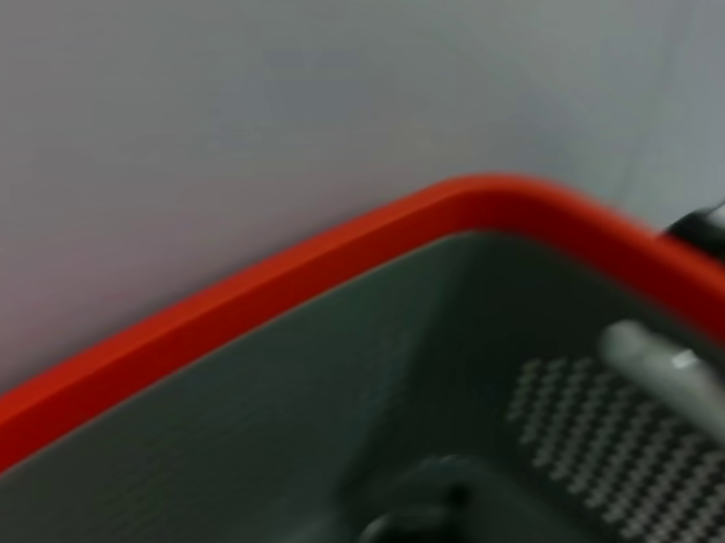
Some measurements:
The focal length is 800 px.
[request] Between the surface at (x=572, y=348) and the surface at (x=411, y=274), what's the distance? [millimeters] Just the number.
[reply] 74
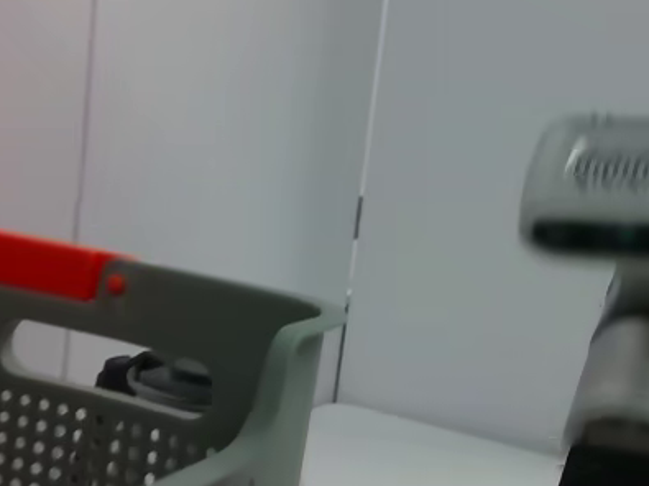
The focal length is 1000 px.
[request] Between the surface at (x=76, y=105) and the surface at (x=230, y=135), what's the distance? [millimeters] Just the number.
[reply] 168
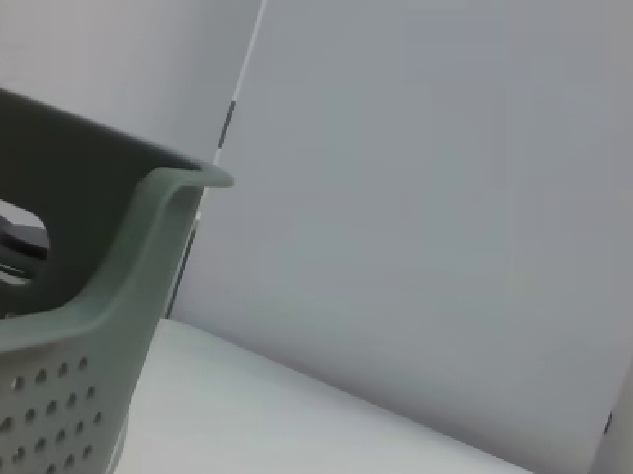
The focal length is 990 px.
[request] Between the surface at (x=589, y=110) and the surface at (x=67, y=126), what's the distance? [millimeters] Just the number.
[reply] 562
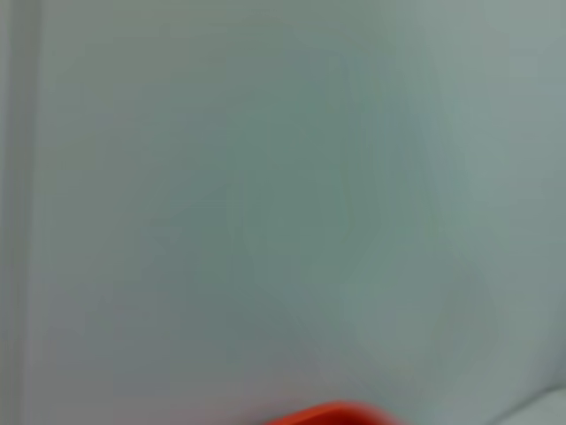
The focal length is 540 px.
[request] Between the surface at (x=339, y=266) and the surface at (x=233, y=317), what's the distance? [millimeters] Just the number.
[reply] 94
